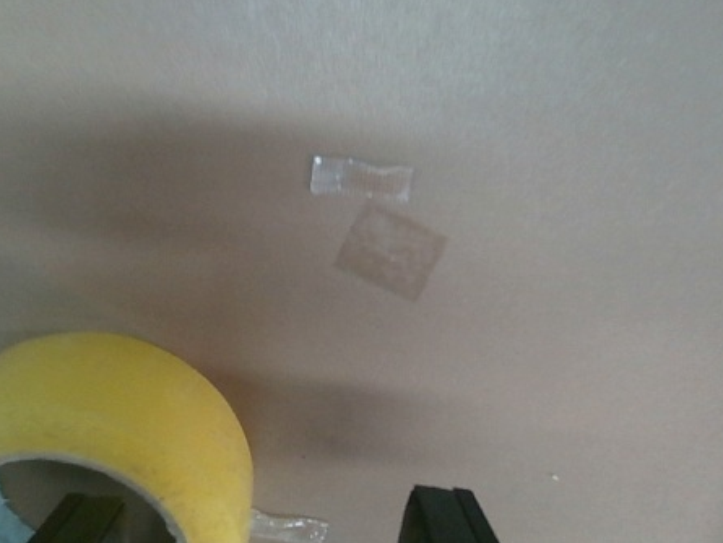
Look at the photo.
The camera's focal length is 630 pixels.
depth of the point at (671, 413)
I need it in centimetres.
Approximately 22.9 cm.
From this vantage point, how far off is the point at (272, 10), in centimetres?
I'd estimate 17.5 cm.
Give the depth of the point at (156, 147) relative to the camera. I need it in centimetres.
Approximately 18.2 cm.
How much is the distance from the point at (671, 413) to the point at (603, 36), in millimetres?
My estimate is 131 mm.
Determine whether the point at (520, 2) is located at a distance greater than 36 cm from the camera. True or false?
False.
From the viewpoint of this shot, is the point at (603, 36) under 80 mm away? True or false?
False.
